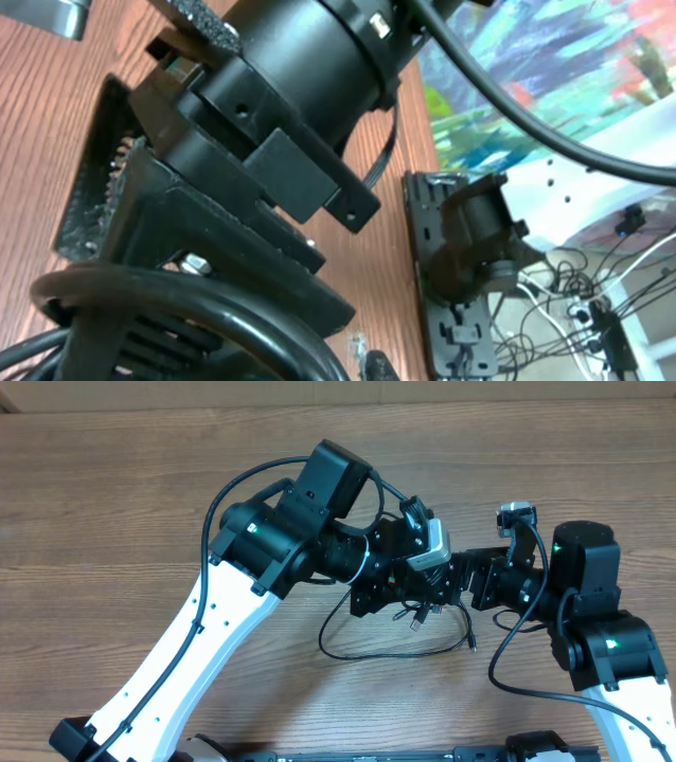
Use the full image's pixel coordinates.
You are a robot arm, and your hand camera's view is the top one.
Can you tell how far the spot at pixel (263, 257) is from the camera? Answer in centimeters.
The estimated depth of the spot at pixel (263, 257) from the camera is 10.4 cm.

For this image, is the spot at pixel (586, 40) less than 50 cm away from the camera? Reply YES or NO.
NO

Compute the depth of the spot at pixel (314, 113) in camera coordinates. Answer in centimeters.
Measured from the camera, the spot at pixel (314, 113) is 14.4 cm away.

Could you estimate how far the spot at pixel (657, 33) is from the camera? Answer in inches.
The distance between the lens and the spot at pixel (657, 33) is 36.4 in.

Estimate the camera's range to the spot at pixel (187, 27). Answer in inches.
The spot at pixel (187, 27) has a depth from the camera of 5.1 in.

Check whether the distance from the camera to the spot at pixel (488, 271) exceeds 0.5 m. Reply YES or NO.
NO

